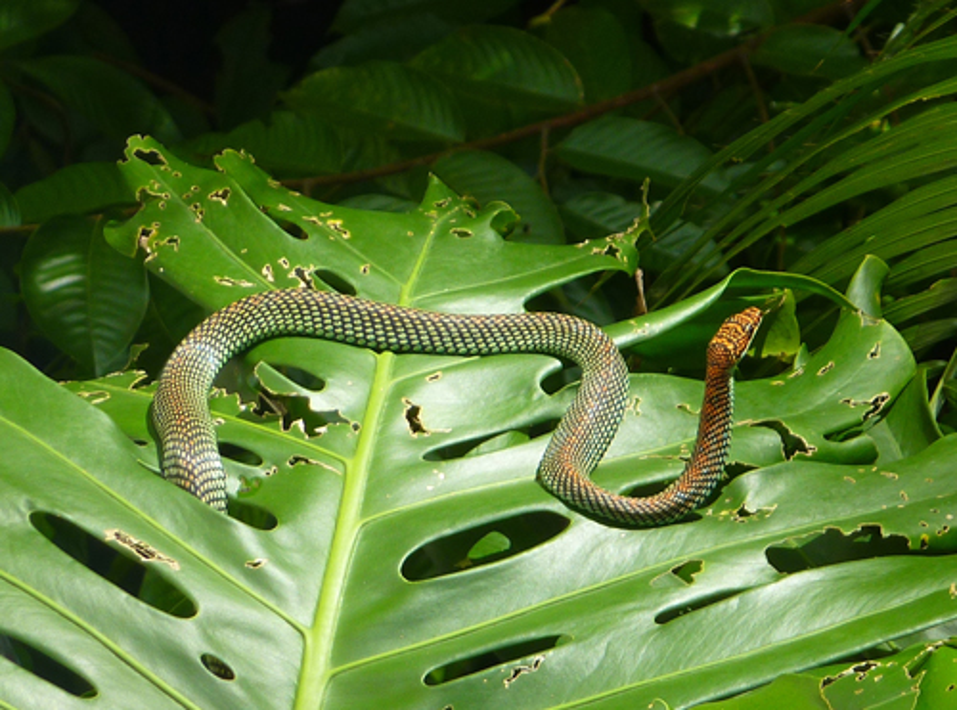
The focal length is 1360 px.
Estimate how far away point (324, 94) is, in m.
0.752
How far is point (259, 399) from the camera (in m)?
0.588
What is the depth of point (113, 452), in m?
0.504
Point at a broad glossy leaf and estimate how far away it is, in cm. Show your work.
Pixel: (381, 102)
Opposite edges: (286, 92), (460, 115)
Size in the image = √((460 − 286)² + (115 − 92)²) = 176 px
Actual size ≈ 9.8 cm
Depth = focal length × actual size ÷ size in the image = 1360 × 9.8 ÷ 176 = 75.7 cm
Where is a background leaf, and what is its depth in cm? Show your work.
Pixel: (83, 291)
Opposite edges: (50, 222), (119, 366)
Size in the image = √((119 − 50)² + (366 − 222)²) = 160 px
Actual size ≈ 8.2 cm
Depth = focal length × actual size ÷ size in the image = 1360 × 8.2 ÷ 160 = 69.7 cm
